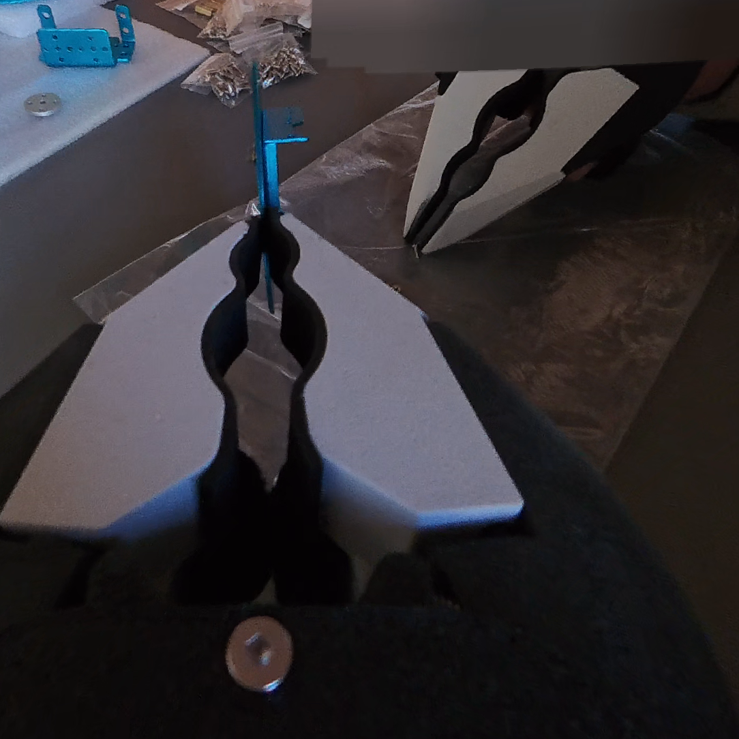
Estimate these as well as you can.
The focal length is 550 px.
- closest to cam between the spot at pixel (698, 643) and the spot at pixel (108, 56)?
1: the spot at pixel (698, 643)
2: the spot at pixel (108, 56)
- 1
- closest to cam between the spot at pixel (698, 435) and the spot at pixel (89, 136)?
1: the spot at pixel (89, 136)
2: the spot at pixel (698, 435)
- 2
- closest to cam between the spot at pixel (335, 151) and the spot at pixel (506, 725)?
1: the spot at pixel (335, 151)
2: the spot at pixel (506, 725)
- 2
